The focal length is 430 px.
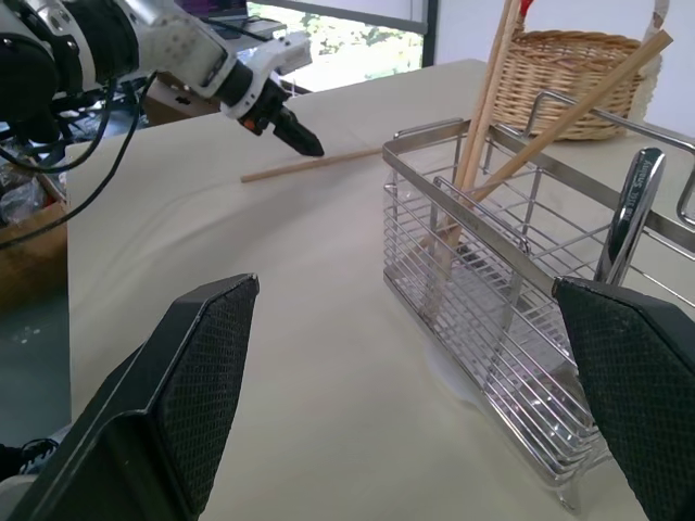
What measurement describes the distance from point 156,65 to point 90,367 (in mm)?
262

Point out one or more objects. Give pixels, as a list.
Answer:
- window (327, 45)

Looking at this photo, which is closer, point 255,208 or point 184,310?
point 184,310

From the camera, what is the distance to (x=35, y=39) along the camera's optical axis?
0.278 metres

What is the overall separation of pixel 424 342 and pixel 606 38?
0.551 m

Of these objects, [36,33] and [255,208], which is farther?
[255,208]

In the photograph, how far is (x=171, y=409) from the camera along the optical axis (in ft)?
0.198

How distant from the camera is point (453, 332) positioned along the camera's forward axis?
32.2cm

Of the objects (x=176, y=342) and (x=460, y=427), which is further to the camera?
(x=460, y=427)

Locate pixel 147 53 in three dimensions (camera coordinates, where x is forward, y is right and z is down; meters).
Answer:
(0.357, -0.164, -0.174)

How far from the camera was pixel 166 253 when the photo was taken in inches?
17.28

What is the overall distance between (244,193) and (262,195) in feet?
0.076

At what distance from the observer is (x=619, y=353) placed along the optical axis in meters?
0.077

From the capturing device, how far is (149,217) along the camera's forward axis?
0.488m

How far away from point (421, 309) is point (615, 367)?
0.267 meters

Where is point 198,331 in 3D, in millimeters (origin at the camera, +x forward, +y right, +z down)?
(70, -23, 12)

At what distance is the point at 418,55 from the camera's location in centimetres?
121.4

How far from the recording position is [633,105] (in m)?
0.613
